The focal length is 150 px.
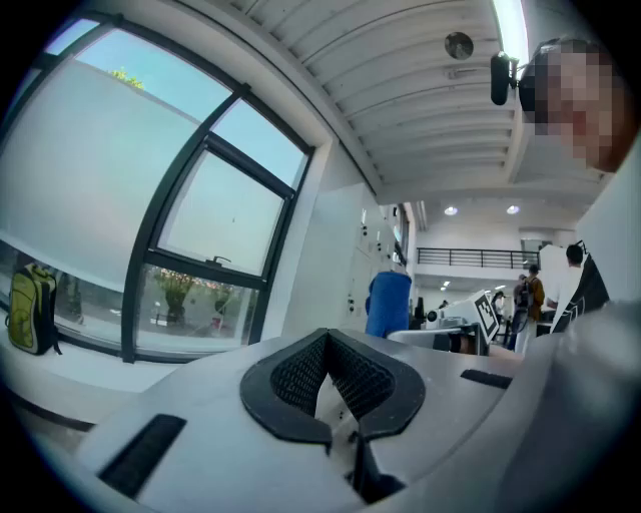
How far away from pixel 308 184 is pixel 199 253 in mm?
1108

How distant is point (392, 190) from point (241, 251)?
7.644ft

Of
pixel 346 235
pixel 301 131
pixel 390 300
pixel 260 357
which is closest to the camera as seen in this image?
pixel 260 357

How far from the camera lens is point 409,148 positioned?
1.563 metres

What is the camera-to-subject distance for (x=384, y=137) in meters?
1.532

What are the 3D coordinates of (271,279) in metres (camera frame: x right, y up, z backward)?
(-0.444, -0.220, -1.248)

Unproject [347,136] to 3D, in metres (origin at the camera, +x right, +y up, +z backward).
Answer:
(0.266, 1.345, -1.481)

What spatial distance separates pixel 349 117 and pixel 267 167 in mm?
1126

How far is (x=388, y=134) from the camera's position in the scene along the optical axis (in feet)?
4.813

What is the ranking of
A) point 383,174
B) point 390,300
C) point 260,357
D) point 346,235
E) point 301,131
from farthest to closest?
1. point 383,174
2. point 301,131
3. point 346,235
4. point 390,300
5. point 260,357

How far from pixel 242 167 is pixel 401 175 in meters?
2.201

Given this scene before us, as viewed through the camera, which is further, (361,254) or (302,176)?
(302,176)

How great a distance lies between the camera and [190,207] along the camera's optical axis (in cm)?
79.9

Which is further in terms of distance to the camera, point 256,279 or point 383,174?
point 383,174

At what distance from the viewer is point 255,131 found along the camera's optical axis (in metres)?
1.085

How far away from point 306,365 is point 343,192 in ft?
3.783

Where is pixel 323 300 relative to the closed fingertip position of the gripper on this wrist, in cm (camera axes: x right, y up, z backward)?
(-1.3, -23.5, -79.8)

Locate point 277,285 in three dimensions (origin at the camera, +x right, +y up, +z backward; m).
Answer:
(-0.375, -0.259, -1.193)

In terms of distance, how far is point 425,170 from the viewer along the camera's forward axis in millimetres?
1804

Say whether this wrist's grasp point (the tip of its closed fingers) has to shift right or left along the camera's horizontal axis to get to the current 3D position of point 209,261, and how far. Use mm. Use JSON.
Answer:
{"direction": "left", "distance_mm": 804}

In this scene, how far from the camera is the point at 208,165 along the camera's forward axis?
2.778 feet

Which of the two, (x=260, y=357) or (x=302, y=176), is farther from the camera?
(x=302, y=176)

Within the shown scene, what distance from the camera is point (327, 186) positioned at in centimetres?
138.8

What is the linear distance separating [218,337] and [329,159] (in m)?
1.919

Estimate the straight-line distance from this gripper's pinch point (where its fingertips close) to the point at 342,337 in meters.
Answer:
0.018

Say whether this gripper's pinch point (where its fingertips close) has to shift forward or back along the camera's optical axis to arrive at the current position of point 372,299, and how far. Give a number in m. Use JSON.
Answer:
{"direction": "forward", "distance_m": 0.053}

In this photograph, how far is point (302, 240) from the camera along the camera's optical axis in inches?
46.46
